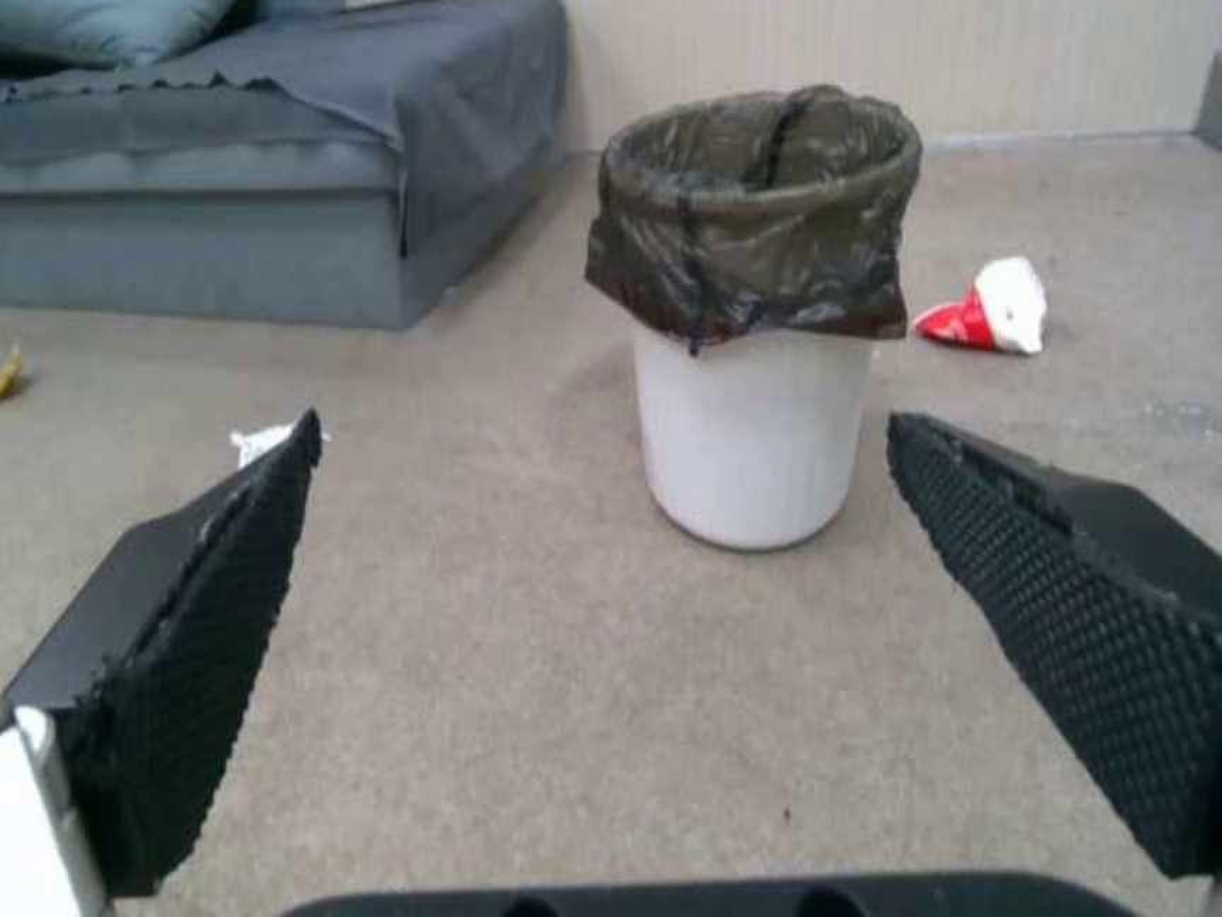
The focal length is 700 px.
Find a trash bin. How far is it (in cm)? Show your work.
Pixel: (748, 225)
Endpoints: (620, 303), (906, 328)
Size in pixels = sqrt((906 - 620)^2 + (328 - 303)^2) = 287 px
Actual size ≈ 22.5 cm
Distance = focal length * actual size / size in pixels = 700 * 22.5 / 287 = 54.9 cm
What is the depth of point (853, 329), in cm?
51.6
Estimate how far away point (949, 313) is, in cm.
86.7
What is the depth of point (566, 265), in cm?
121.1
